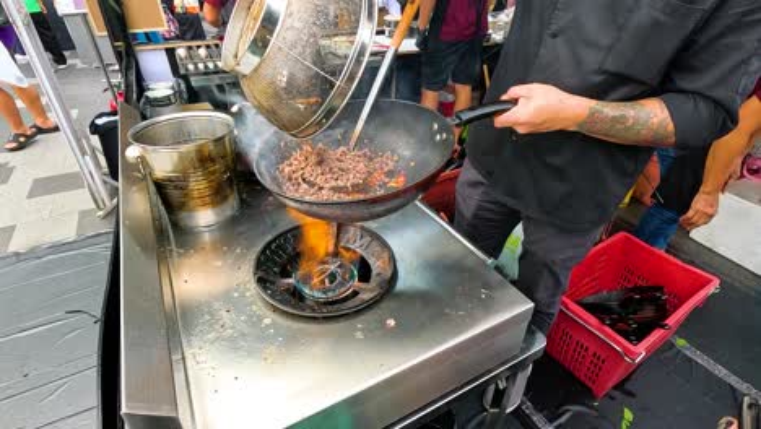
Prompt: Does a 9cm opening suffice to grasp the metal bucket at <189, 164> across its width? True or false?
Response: false

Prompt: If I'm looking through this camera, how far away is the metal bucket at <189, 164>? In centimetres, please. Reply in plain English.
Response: Seen from the camera, the metal bucket at <189, 164> lies at a depth of 81.5cm.

